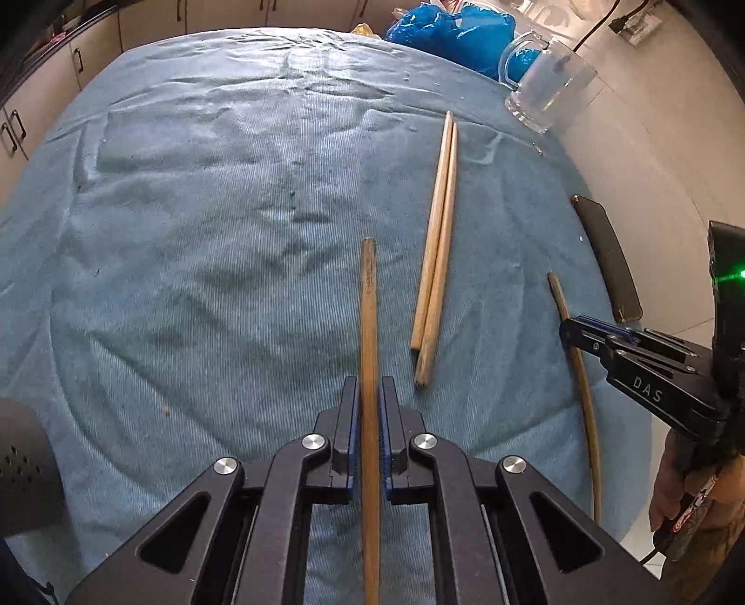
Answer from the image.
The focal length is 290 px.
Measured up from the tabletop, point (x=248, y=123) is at 0.0 cm.
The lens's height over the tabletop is 13.0 cm.
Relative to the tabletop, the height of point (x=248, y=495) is 5.3 cm.
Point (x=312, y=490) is 5.4 cm above the tabletop.
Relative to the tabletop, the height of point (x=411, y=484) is 6.0 cm.
